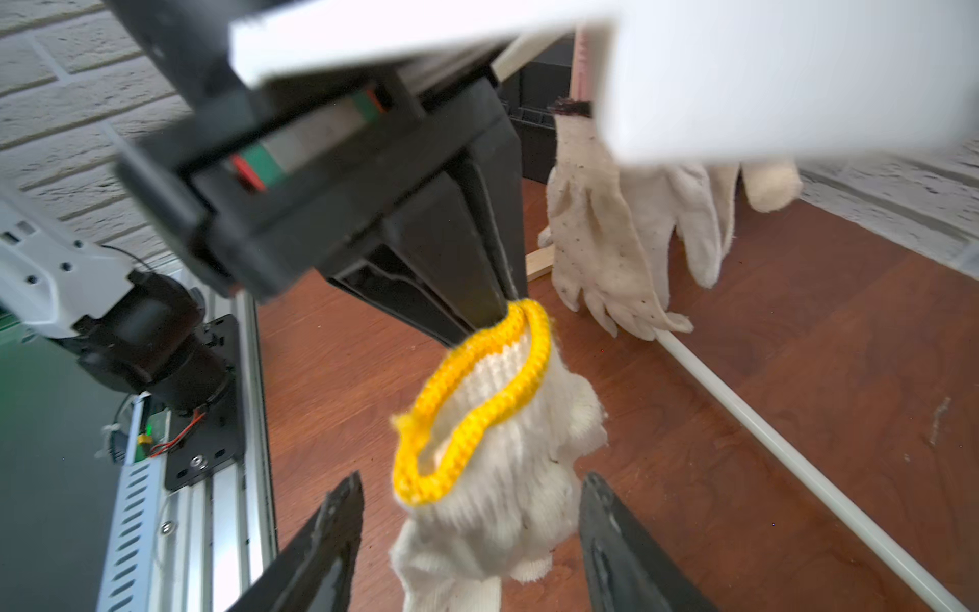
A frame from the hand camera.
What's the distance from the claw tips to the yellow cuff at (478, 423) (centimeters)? Around 2.2 cm, I'd say.
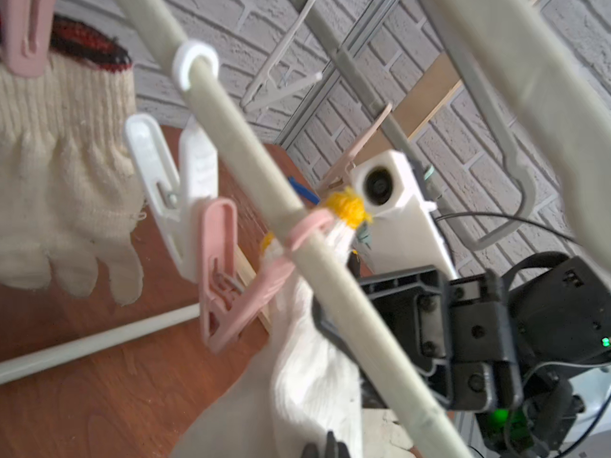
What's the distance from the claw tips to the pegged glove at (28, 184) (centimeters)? Around 21.2 cm, I'd say.
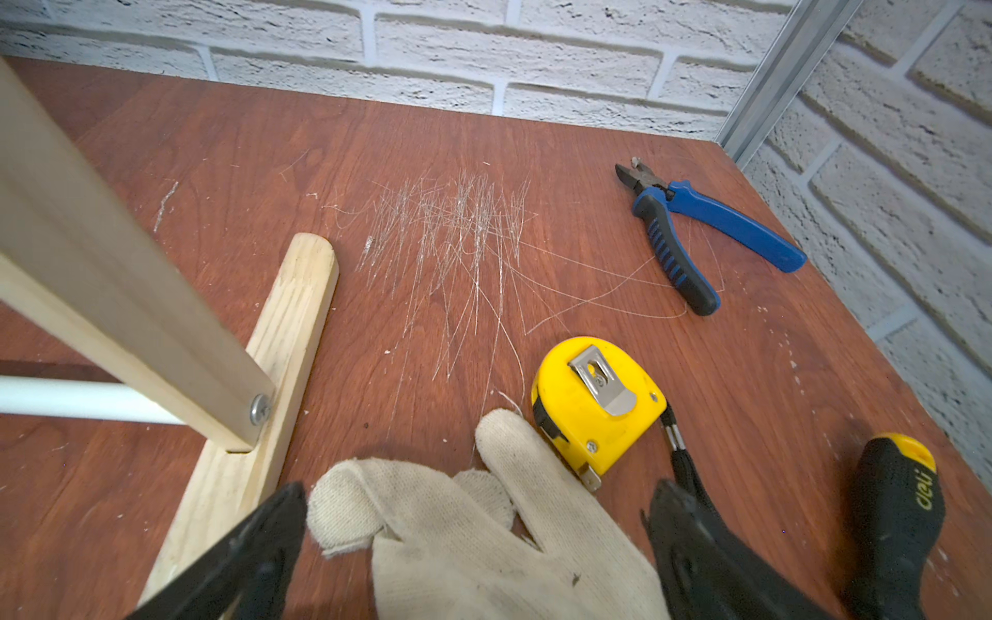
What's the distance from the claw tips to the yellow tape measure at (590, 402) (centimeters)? Around 8.8 cm, I'd say.
